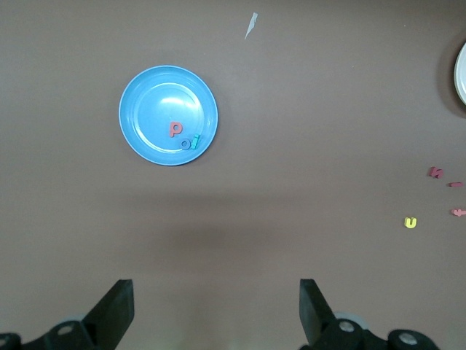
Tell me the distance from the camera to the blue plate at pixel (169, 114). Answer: 23.1 inches
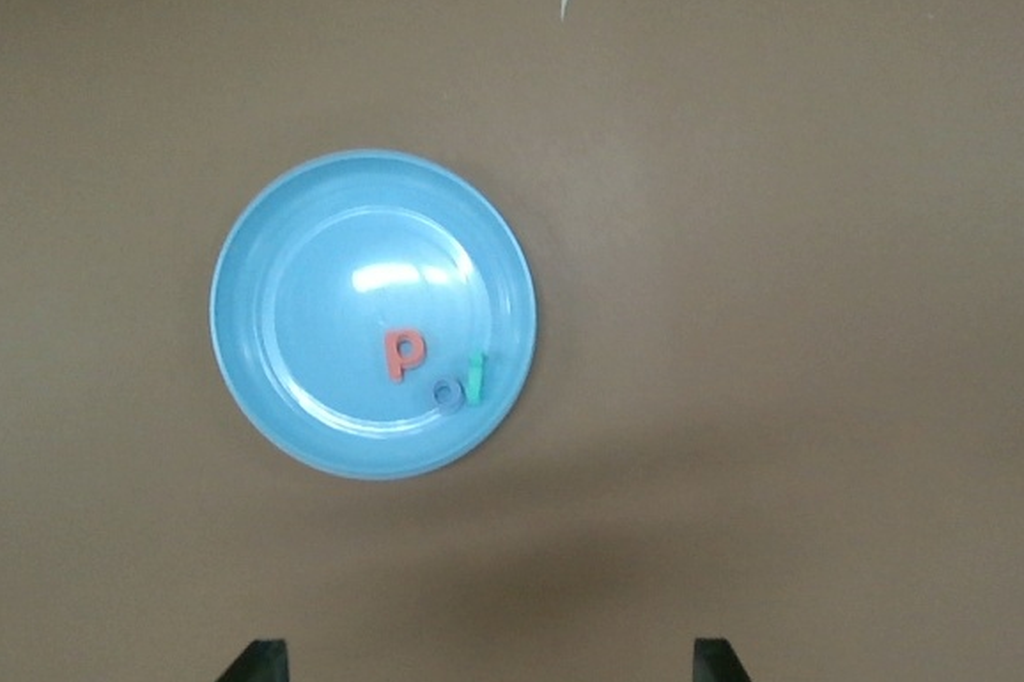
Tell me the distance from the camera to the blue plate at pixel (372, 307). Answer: 17.1 inches
